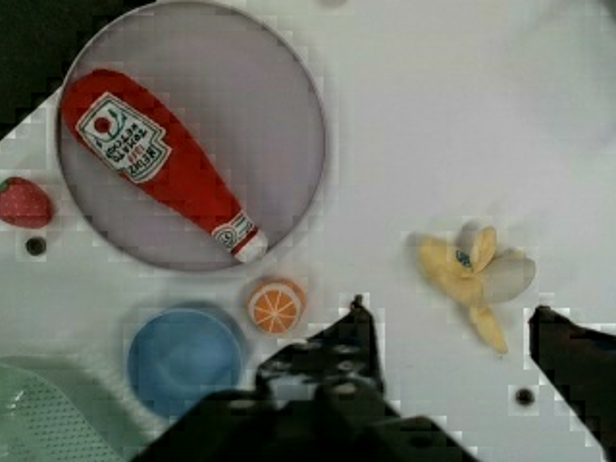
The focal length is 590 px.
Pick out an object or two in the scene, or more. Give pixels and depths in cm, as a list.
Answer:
- banana (472, 276): 56.1 cm

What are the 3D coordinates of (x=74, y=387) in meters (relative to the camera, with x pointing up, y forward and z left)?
(-0.145, 0.566, 0.216)

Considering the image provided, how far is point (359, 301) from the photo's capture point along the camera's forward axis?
574mm

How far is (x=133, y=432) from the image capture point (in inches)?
22.65

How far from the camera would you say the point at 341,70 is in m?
0.58

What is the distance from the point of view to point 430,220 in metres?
0.57

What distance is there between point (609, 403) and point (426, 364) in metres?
0.45

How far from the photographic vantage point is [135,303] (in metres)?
0.58

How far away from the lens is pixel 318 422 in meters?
0.10

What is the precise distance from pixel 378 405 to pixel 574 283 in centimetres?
52.3

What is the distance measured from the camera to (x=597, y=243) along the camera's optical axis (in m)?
0.56

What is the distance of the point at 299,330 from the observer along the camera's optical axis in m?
0.57

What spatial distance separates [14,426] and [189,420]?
54.3 cm

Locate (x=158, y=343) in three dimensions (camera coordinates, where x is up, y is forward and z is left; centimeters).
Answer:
(-10.5, 56.7, 13.9)
